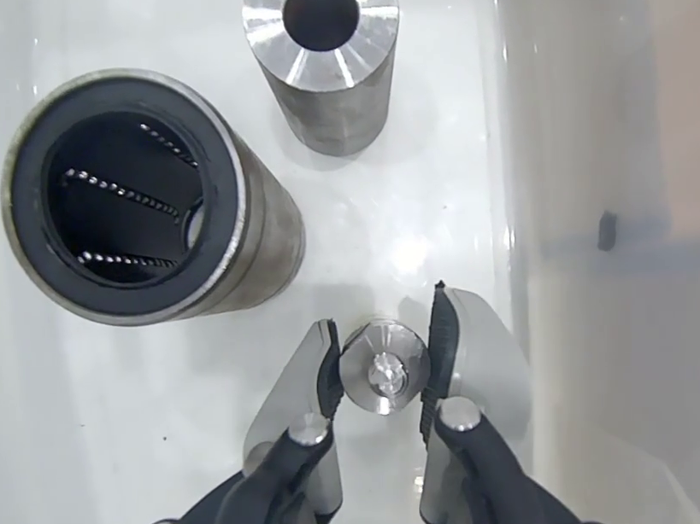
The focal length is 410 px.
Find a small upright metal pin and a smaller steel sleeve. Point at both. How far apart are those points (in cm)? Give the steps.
Small upright metal pin: pixel (384, 382), depth: about 11.1 cm
Smaller steel sleeve: pixel (323, 40), depth: about 10.3 cm
Difference across the image: about 9.0 cm
Depth difference = 11.1 - 10.3 = 0.8 cm
Total distance = sqrt(difference across the image^2 + depth difference^2) = sqrt(9.0^2 + 0.8^2) = 9.0 cm
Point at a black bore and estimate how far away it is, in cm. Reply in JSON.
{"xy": [122, 201], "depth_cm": 10.5}
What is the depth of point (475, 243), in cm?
15.4
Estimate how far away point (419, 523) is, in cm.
16.4
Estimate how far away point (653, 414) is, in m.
0.091
